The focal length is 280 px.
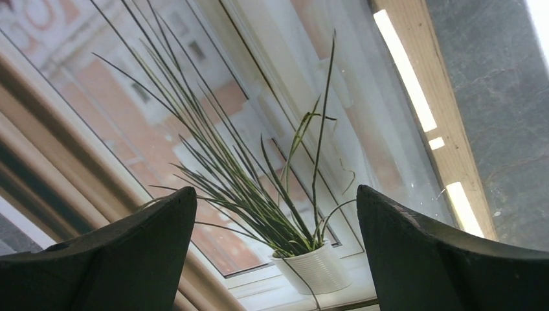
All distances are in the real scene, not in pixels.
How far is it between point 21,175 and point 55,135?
0.184ft

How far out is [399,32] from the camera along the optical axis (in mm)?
123

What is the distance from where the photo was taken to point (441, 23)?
0.398 ft

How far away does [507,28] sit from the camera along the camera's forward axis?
11.9 cm

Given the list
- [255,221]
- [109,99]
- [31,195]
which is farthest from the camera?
[31,195]

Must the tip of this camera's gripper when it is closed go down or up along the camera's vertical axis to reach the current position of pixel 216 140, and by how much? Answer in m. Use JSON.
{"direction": "up", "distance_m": 0.028}

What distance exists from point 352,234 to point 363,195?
56 millimetres

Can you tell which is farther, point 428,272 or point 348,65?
point 348,65

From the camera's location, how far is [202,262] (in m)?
0.22

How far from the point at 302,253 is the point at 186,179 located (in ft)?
0.31

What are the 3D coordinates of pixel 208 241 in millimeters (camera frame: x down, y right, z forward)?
(62, -52, 205)

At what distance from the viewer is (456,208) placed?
0.16m

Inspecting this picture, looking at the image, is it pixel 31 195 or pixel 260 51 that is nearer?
pixel 260 51

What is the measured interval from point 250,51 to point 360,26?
5.2cm

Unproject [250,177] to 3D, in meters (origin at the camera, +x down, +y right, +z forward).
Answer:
(0.013, -0.017, 0.171)

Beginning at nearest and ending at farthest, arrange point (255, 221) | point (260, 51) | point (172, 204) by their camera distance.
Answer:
point (172, 204) → point (260, 51) → point (255, 221)

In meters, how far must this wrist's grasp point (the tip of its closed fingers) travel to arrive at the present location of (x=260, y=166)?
0.02

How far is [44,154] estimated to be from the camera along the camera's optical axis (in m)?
0.19

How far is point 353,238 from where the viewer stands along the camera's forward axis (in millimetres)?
184

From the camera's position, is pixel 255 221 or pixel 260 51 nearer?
pixel 260 51

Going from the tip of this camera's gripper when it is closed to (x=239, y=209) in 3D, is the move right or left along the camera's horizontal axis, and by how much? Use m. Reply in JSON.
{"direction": "left", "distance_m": 0.024}

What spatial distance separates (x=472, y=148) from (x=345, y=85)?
7.7 cm

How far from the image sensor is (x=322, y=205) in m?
0.17

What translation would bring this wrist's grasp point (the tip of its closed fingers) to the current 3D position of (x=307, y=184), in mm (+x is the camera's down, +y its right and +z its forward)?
(-1, 19, 19)

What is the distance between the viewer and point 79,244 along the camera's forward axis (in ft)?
0.25

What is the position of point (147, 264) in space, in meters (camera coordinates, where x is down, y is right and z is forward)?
(0.036, -0.044, 0.092)

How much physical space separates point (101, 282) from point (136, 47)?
0.12 m
